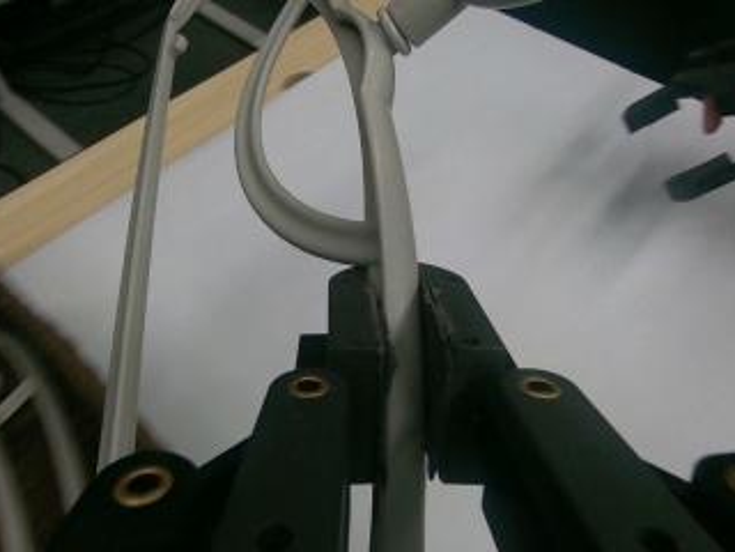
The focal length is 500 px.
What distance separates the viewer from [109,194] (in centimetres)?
44.6

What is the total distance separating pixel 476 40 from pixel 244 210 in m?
0.35

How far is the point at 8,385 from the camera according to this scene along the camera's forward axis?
306 mm

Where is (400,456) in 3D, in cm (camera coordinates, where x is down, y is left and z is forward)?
(3.0, -0.5, 8.4)

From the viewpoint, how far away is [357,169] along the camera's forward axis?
1.501 feet

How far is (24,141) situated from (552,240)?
1.52m

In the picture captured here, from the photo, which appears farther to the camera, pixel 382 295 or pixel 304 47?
pixel 304 47

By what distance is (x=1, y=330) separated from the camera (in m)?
0.31

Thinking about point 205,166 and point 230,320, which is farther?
point 205,166

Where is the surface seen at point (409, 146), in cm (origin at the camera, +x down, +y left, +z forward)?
(-12.4, -4.0, 47.9)

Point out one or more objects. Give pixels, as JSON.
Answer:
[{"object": "grey hanger", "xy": [391, 300]}]

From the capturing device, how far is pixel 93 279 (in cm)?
37.5

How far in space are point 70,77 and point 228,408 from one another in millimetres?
1677

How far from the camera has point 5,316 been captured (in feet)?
1.03

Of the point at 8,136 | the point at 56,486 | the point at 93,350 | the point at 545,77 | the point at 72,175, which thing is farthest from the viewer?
the point at 8,136

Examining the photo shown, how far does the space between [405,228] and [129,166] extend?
44.2 cm

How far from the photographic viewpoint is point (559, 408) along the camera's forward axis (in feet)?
0.22

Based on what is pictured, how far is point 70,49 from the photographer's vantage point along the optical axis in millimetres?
1640
